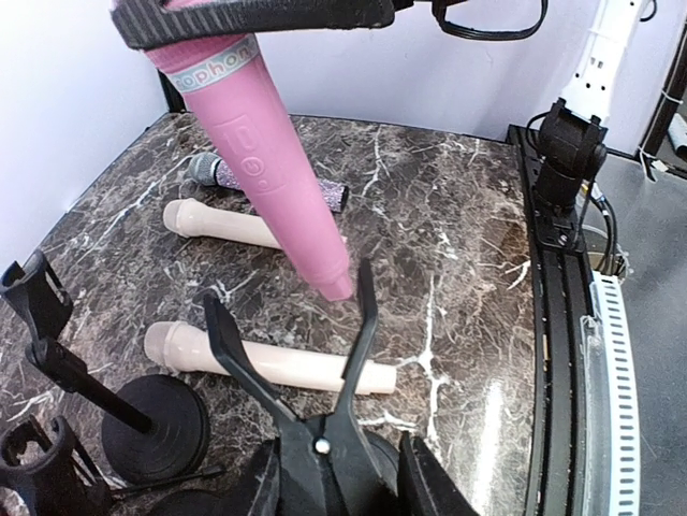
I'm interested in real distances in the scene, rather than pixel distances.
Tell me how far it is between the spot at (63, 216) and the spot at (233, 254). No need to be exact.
roughly 35 centimetres
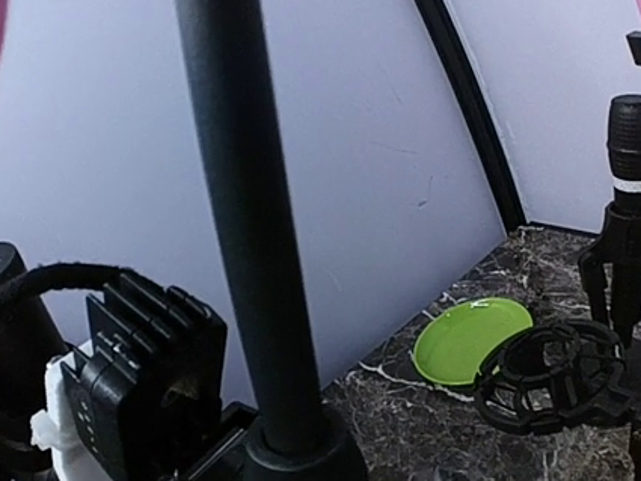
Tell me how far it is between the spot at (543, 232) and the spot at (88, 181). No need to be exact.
roughly 64 centimetres
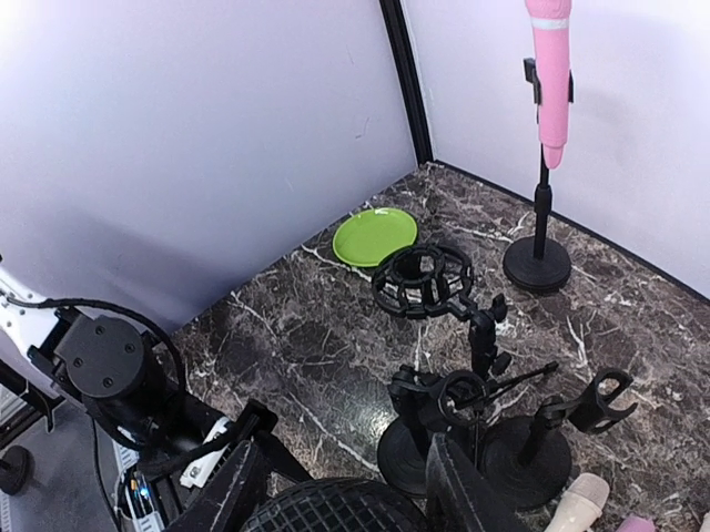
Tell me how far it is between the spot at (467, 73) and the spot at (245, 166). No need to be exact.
roughly 44 centimetres
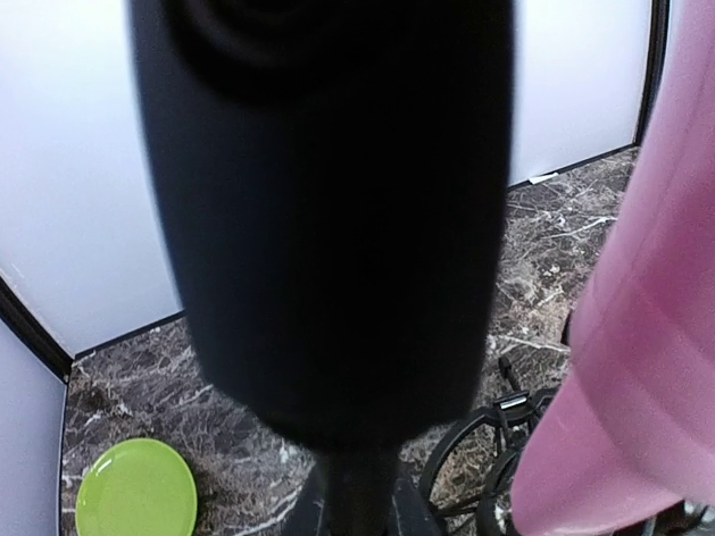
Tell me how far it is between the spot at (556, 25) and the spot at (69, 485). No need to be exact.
roughly 90 centimetres
